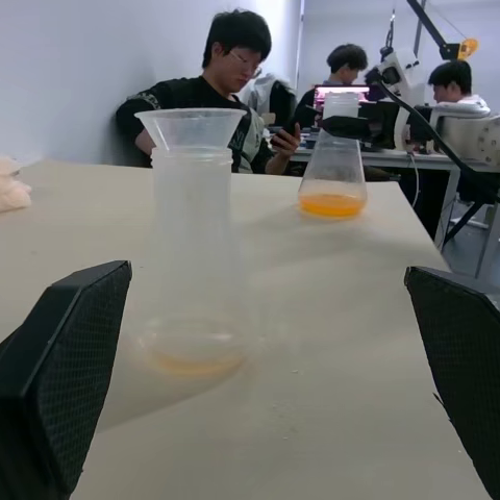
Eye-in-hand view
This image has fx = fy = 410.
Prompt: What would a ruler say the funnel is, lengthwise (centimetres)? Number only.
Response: 4.4

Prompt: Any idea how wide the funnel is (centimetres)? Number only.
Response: 1.8

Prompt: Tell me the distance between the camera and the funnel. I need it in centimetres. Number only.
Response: 19.6

